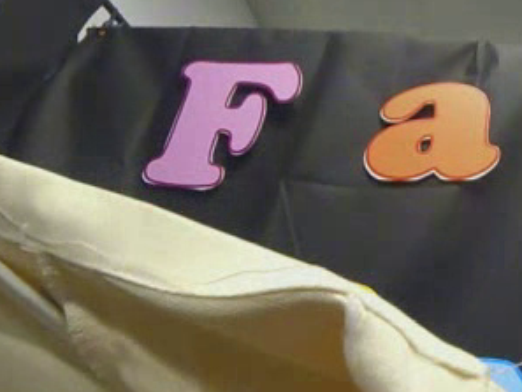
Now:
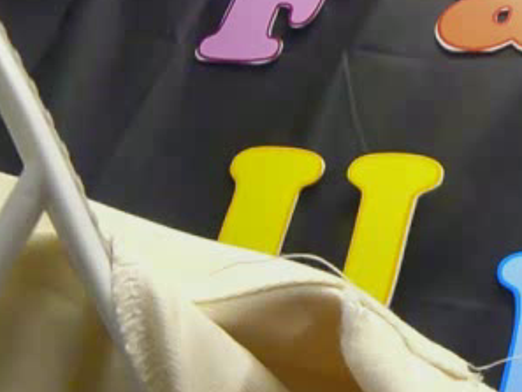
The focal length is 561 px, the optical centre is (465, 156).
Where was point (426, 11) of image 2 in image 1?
[355, 139]
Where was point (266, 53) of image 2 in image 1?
[208, 179]
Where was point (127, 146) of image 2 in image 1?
hidden
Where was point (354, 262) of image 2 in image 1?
hidden
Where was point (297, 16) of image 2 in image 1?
[236, 144]
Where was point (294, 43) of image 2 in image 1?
[234, 170]
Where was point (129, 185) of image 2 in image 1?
hidden
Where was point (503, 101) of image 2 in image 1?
[427, 226]
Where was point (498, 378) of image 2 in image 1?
out of view
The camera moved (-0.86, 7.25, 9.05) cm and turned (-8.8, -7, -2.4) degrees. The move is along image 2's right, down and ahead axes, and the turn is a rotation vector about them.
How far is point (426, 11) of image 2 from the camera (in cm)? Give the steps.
Match in image 1: (355, 139)
Lens distortion: too large to triangulate
Estimated depth ≈ 84.9 cm
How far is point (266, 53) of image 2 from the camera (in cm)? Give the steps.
Match in image 1: (208, 179)
Lens distortion: too large to triangulate
Estimated depth ≈ 83.2 cm
